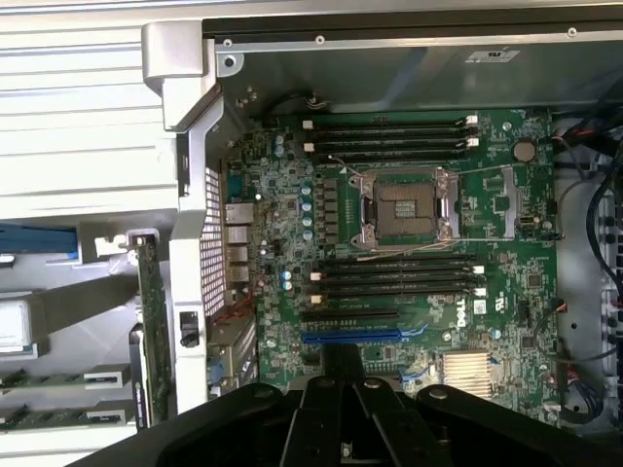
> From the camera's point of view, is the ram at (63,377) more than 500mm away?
no
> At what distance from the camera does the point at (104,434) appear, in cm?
38cm
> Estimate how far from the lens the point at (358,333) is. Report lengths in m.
0.35m
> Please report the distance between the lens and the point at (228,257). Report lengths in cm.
34cm
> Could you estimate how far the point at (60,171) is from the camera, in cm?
38cm
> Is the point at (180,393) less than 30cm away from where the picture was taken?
yes
